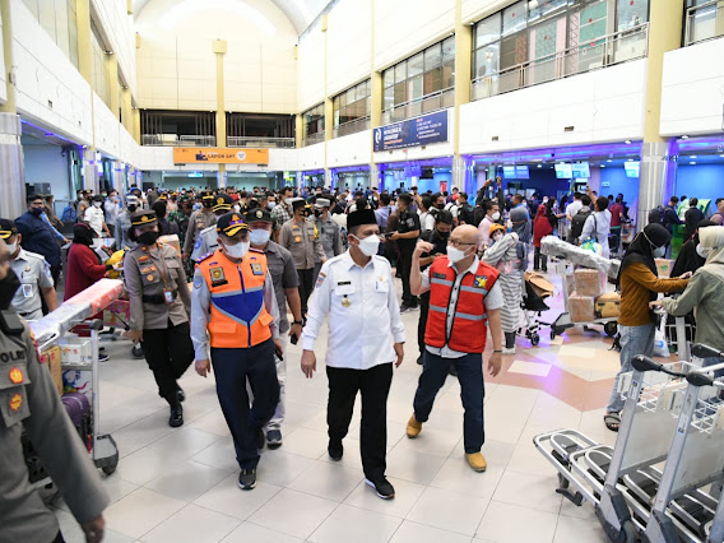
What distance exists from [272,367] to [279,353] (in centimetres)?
46

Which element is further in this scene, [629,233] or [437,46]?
[437,46]

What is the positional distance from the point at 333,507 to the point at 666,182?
34.6 ft

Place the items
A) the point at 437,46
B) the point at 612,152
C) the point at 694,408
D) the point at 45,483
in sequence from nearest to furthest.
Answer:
the point at 694,408 → the point at 45,483 → the point at 612,152 → the point at 437,46

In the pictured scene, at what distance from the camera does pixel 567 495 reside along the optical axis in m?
3.44

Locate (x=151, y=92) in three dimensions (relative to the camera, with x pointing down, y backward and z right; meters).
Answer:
(-12.36, -38.27, -14.53)

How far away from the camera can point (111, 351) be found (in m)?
6.86

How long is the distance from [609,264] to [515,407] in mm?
2356

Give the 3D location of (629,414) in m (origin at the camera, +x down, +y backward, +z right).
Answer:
(0.77, -2.91, 1.44)

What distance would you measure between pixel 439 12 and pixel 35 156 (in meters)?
13.6

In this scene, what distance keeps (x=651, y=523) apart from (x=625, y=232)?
13.1m

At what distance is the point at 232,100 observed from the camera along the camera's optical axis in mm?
39268

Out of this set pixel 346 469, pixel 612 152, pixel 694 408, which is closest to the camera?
pixel 694 408

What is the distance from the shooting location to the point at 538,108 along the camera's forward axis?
1444 cm

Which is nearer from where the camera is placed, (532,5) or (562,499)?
(562,499)

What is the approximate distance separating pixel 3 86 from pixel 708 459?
31.2ft

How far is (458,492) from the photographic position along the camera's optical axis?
3578 millimetres

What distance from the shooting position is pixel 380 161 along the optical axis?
954 inches

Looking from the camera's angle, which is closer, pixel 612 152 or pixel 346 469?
pixel 346 469

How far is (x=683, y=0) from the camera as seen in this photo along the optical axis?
10.5m

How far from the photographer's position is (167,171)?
40.1m

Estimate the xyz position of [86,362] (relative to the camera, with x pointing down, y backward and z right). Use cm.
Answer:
(61, -370, -183)

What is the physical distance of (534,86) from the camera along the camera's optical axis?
1468 cm
